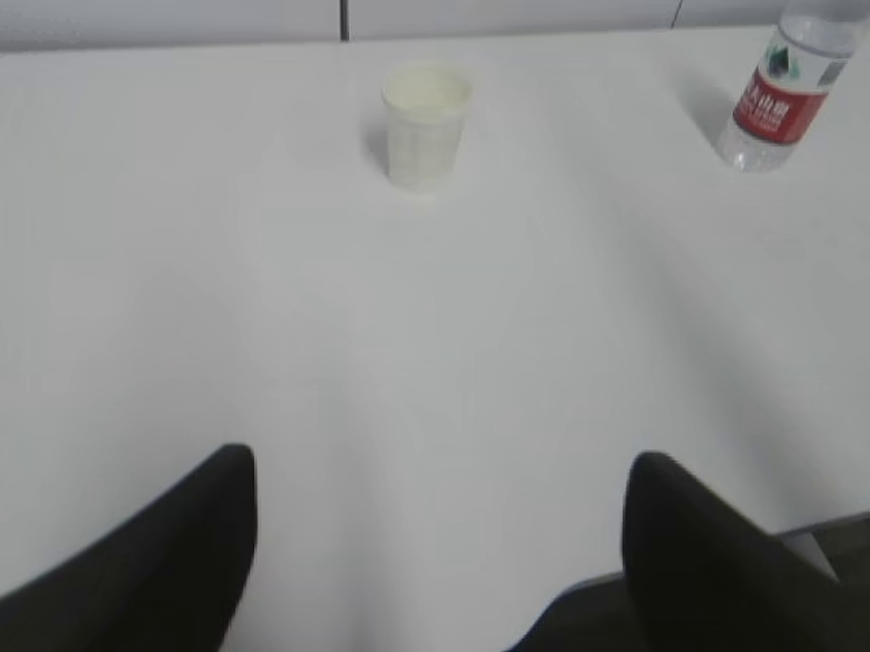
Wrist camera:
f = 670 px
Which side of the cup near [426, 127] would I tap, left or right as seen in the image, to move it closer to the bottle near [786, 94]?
Left.
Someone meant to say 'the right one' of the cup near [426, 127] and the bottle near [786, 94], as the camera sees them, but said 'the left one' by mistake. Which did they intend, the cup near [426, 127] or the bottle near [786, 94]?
The bottle.
